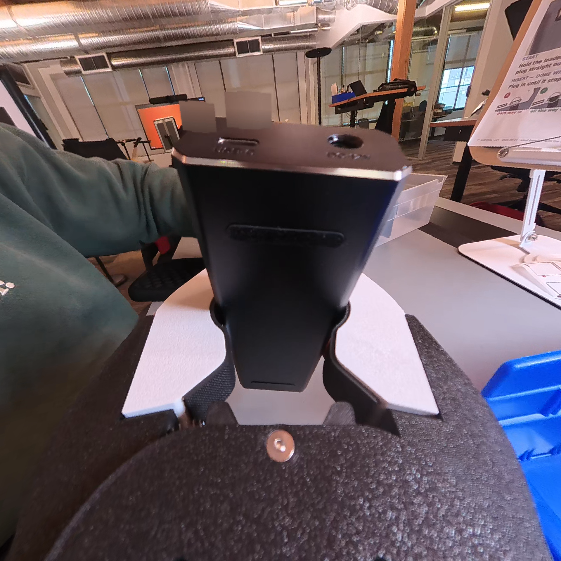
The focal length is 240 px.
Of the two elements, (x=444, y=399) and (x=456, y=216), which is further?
(x=456, y=216)

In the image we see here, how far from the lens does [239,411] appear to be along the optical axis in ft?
0.744

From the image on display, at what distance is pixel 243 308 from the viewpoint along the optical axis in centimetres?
8.7

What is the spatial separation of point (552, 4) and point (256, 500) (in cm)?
56.9

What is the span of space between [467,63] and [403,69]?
2.512m

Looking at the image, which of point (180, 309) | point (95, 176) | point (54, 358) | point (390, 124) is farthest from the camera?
point (390, 124)

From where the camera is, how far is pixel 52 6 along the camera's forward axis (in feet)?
11.745

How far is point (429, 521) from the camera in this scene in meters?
0.040

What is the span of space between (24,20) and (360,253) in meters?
6.597

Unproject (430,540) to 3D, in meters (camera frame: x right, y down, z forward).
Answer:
(0.024, 0.042, 0.038)

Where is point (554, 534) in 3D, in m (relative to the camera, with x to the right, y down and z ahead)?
(0.146, 0.136, 0.126)

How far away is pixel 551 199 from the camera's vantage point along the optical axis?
249.3 centimetres

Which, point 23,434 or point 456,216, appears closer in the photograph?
point 23,434

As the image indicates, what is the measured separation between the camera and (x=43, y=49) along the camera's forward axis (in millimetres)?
4141

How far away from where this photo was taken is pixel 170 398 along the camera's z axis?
0.062m

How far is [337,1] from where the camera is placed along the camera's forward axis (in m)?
4.143

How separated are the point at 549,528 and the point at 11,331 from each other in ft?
1.320

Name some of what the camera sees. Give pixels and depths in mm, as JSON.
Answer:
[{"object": "black hub", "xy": [282, 227], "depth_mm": 59}]
